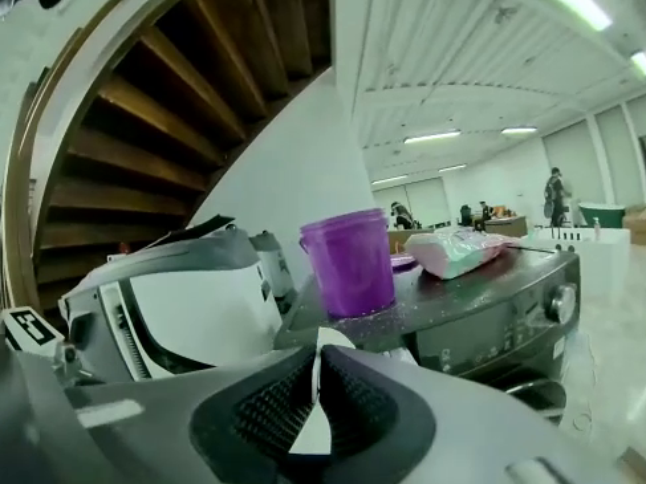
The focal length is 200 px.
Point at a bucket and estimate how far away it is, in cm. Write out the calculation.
Pixel: (350, 263)
Opposite edges: (316, 274), (389, 257)
Span in the image = sqrt((389 - 316)**2 + (274 - 257)**2) = 75 px
Real span ~ 12.5 cm
Depth = focal length * real span / span in the image = 200 * 12.5 / 75 = 33.3 cm
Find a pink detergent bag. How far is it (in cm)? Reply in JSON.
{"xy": [466, 248], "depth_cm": 33.7}
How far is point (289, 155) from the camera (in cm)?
157.3
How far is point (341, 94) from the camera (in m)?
1.73
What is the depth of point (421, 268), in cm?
47.8
